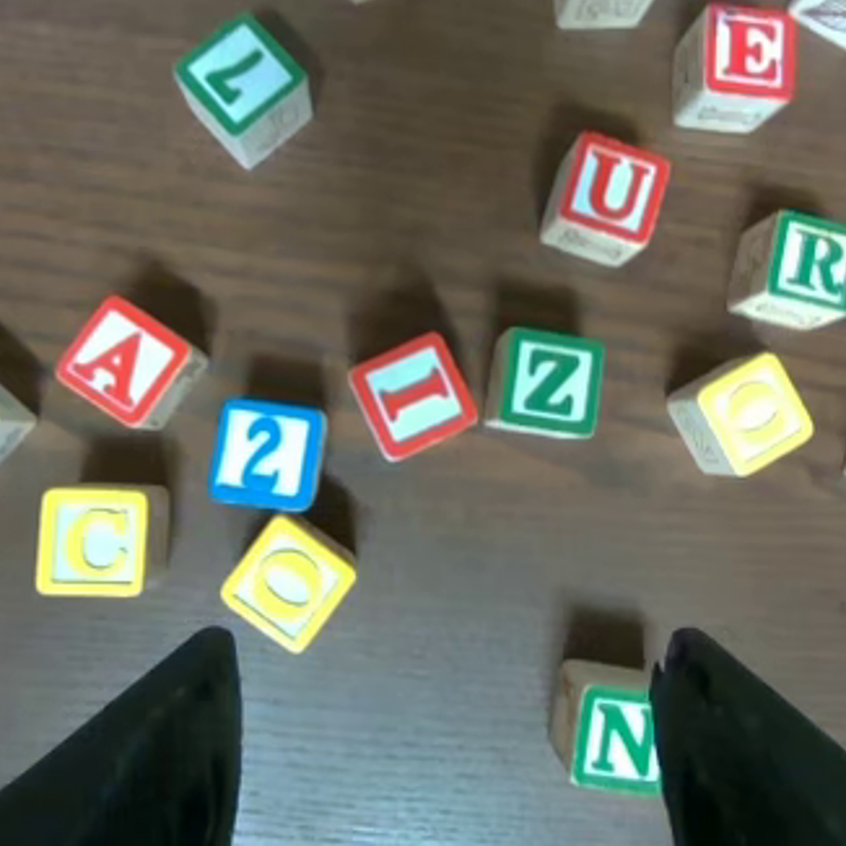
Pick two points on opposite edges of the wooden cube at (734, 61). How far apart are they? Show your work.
Physical size ≈ 4.0 cm
Endpoints: (734, 6), (734, 131)
Apparent size = 131 - 6 = 125 px
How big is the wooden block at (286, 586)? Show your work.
Physical size ≈ 3.2 cm
Endpoints: (256, 628), (324, 536)
Apparent size = √((324 - 256)² + (628 - 536)²) = 114 px
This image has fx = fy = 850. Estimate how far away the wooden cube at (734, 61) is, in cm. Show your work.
Depth = focal length × physical size / apparent size = 850 × 4.0 / 125 = 27.2 cm
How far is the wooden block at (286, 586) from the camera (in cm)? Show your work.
Depth = focal length × physical size / apparent size = 850 × 3.2 / 114 = 23.9 cm
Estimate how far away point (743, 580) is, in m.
0.29
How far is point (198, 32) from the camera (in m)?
0.28
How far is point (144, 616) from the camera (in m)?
0.27
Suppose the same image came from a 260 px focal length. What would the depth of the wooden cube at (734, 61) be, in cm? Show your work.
Depth = focal length × physical size / apparent size = 260 × 4.0 / 125 = 8.3 cm
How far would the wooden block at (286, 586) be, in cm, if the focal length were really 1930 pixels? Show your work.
Depth = focal length × physical size / apparent size = 1930 × 3.2 / 114 = 54.2 cm
